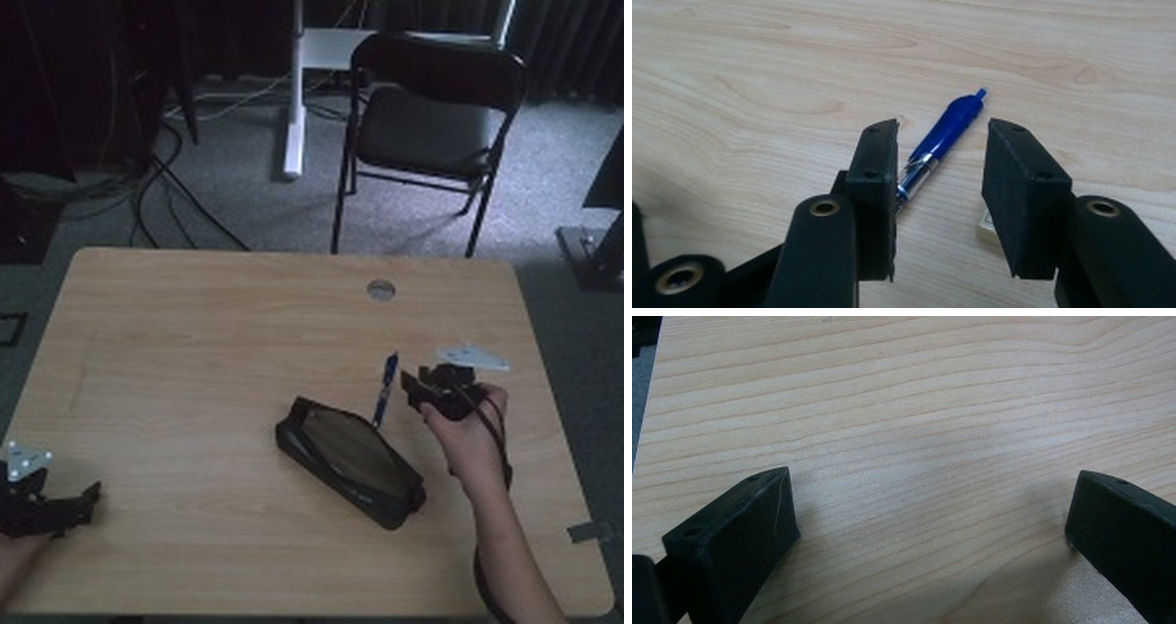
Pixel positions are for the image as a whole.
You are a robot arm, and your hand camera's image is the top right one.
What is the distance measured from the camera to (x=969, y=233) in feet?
0.54

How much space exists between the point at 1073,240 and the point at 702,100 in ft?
0.76

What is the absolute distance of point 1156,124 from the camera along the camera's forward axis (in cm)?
18.2

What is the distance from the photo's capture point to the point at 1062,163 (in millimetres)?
176

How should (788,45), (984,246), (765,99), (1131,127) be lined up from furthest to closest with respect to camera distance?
(788,45)
(765,99)
(1131,127)
(984,246)

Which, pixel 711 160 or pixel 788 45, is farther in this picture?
pixel 788 45

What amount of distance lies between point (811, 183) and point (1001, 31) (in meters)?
0.15

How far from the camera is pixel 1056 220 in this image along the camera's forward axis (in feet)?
0.26

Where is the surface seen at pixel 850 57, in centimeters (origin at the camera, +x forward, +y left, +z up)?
(23.7, 3.5, 6.4)

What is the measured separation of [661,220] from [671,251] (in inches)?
0.82

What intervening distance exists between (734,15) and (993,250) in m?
0.26

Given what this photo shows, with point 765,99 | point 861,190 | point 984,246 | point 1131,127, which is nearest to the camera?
point 861,190

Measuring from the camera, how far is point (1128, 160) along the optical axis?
17.3 centimetres

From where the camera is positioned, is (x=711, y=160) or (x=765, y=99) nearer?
(x=711, y=160)

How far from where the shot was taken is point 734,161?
7.92 inches

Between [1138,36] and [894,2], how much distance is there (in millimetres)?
164

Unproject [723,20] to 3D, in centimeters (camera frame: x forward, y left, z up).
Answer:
(27.8, 14.1, 10.4)

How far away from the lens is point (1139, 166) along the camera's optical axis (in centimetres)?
17.1

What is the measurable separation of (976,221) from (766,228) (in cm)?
9.9

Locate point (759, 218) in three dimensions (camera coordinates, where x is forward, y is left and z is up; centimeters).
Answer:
(18.0, 7.1, -3.1)

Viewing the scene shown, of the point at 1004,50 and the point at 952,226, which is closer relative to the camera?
the point at 952,226

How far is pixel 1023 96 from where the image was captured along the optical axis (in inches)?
7.95

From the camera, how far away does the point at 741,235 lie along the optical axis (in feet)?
0.58
